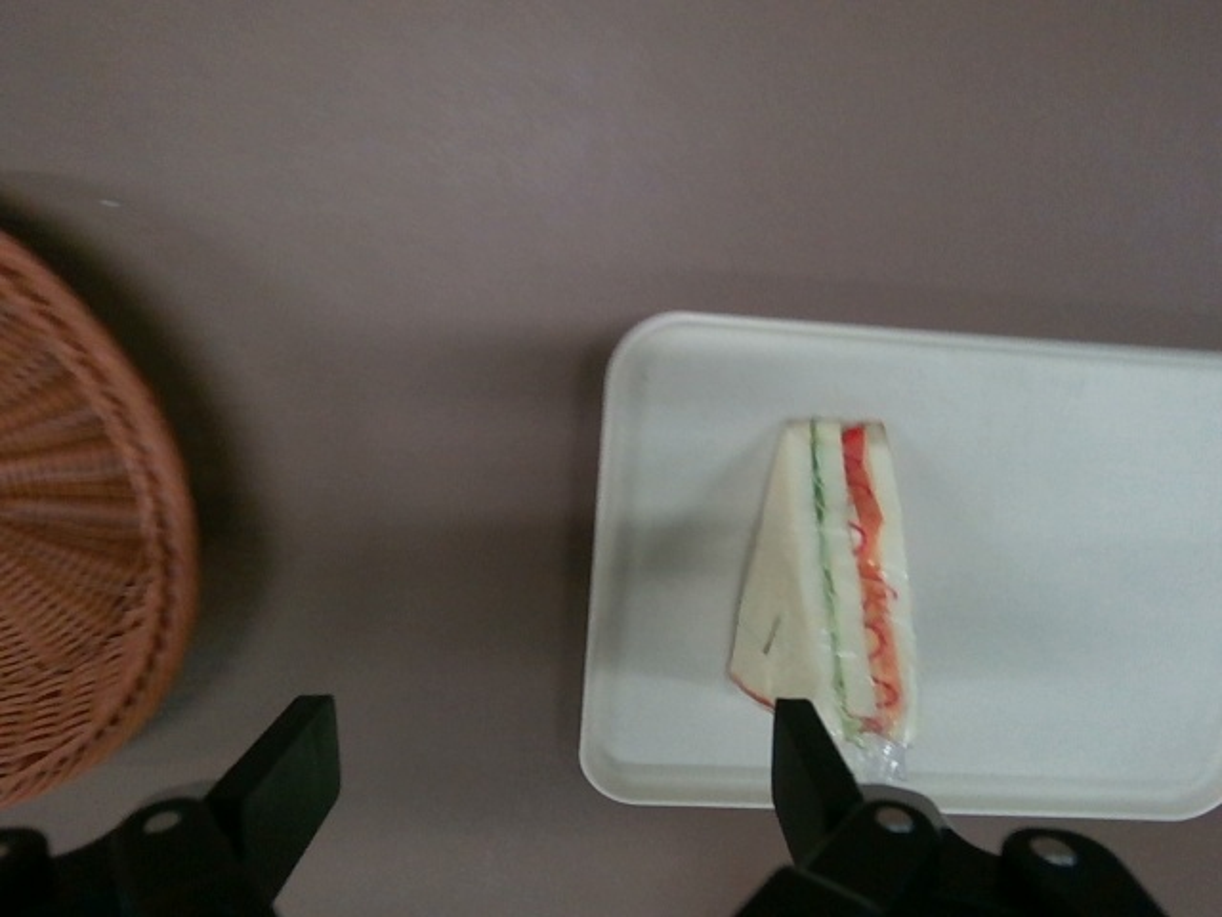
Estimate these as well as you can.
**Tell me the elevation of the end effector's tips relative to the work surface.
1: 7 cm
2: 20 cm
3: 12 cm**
2: 20 cm

